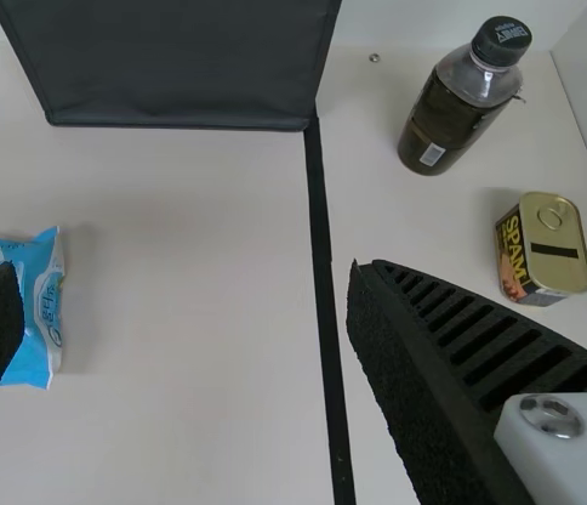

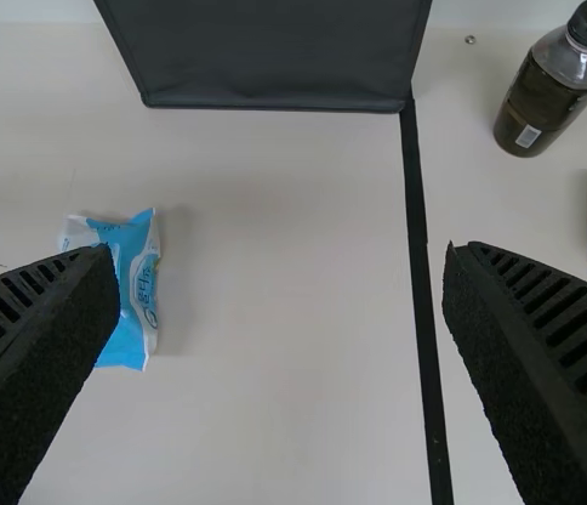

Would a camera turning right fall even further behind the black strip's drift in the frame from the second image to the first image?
yes
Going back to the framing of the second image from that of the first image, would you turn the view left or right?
left
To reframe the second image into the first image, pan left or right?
right
